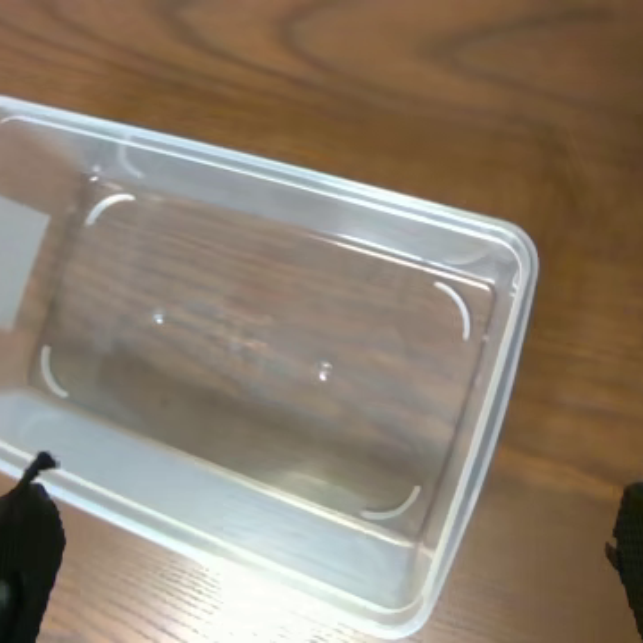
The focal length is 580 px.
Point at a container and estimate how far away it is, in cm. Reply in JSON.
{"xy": [197, 315], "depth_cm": 38.1}
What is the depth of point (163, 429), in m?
0.378
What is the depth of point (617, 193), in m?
0.333
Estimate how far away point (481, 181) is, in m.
0.351
